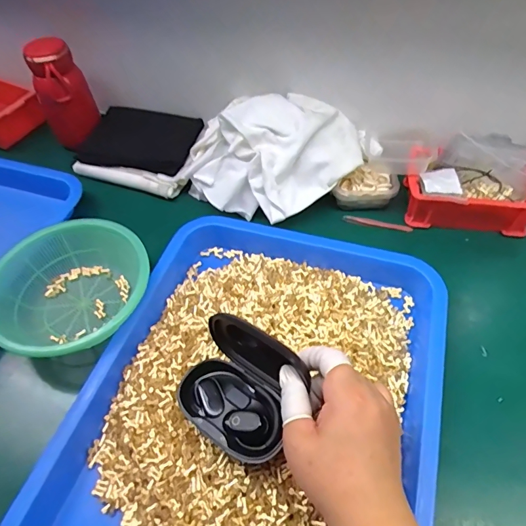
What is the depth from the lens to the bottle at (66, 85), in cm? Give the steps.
Opposite edges: (35, 38), (80, 144)
True size across the view ≈ 16.8 cm
Size in the image = √((80 - 35)² + (144 - 38)²) = 115 px
Focal length ≈ 410 px
Distance from the camera = focal length × true size / size in the image = 410 × 16.8 / 115 = 59.9 cm
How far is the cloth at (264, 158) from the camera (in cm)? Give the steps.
Opposite edges: (189, 154), (362, 154)
True size across the view ≈ 21.7 cm
Size in the image = 362 - 189 = 173 px
Distance from the camera = focal length × true size / size in the image = 410 × 21.7 / 173 = 51.4 cm
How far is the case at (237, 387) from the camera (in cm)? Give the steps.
Opposite edges: (271, 336), (216, 445)
True size across the view ≈ 9.4 cm
Size in the image = √((271 - 216)² + (445 - 336)²) = 122 px
Distance from the camera = focal length × true size / size in the image = 410 × 9.4 / 122 = 31.6 cm
